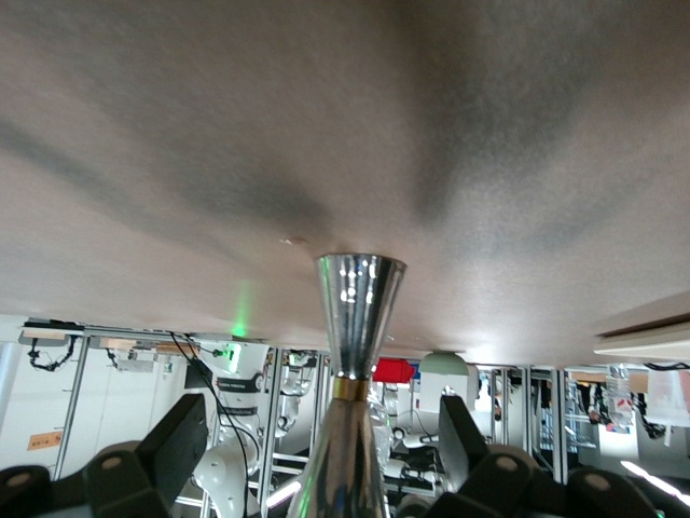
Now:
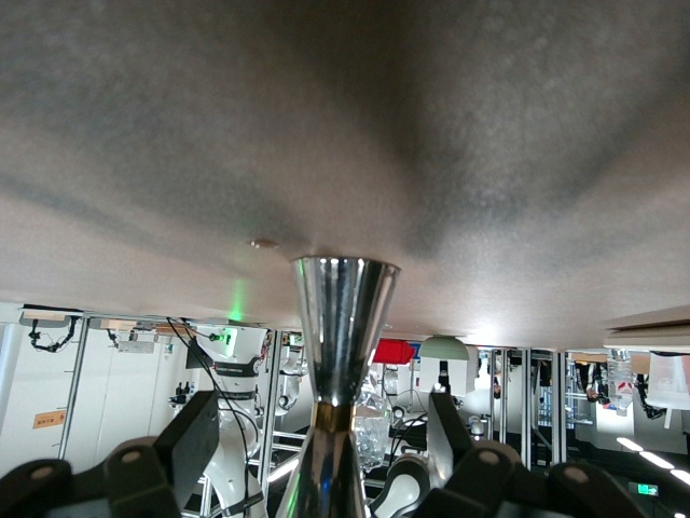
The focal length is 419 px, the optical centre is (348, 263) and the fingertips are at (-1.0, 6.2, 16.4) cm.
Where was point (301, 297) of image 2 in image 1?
[322, 290]
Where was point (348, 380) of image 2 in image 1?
[363, 358]
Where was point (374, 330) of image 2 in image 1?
[385, 318]
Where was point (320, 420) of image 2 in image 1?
[340, 393]
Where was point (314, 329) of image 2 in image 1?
[334, 314]
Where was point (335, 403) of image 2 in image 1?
[353, 377]
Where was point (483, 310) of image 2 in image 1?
[480, 314]
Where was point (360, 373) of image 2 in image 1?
[373, 354]
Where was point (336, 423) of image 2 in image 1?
[354, 394]
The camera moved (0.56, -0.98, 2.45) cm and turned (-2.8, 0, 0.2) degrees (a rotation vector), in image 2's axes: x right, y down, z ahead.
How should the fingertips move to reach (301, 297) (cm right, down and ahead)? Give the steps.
Same point in image 1: (322, 290)
Lens distortion: small
Without the rotation = (322, 290) rotated by (2.8, 0, -0.2) degrees = (322, 270)
Shift in y = 270 - 297 = -27 px
Pixels from centre = 270 - 263 = 7 px
Depth = (focal length · move down - pixels from centre · move ahead) / shift = (419 · (-0.98) - 7 · 2.45) / (-27) = (-410.62 - 17.15) / (-27) = -427.77 / (-27) = 15.8 cm
Right of the camera = (x - centre x) · depth / focal length = (301 - 348) · 15.8 / 419 = -1.8 cm
Down from the camera = (y - centre y) · depth / focal length = (297 - 263) · 15.8 / 419 = 1.3 cm
Offset = (right, down, depth) - fingertips = (-1.8, 1.3, 15.8) - (-1.0, 6.2, 16.4) = (-0.8, -4.9, -0.6) cm
Between the fingers? no
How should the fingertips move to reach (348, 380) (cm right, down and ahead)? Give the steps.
Same point in image 1: (363, 358)
Lens distortion: small
Without the rotation = (363, 358) rotated by (2.8, 0, -0.2) degrees = (363, 337)
Shift in y = 337 - 380 = -43 px
Pixels from centre = 337 - 263 = 74 px
Depth = (focal length · move down - pixels from centre · move ahead) / shift = (419 · (-0.98) - 74 · 2.45) / (-43) = (-410.62 - 181.3) / (-43) = -591.92 / (-43) = 13.8 cm
Right of the camera = (x - centre x) · depth / focal length = (348 - 348) · 13.8 / 419 = 0.0 cm
Down from the camera = (y - centre y) · depth / focal length = (380 - 263) · 13.8 / 419 = 3.9 cm
Offset = (right, down, depth) - fingertips = (0.0, 3.9, 13.8) - (-1.0, 6.2, 16.4) = (1.0, -2.3, -2.6) cm
Between the fingers? no
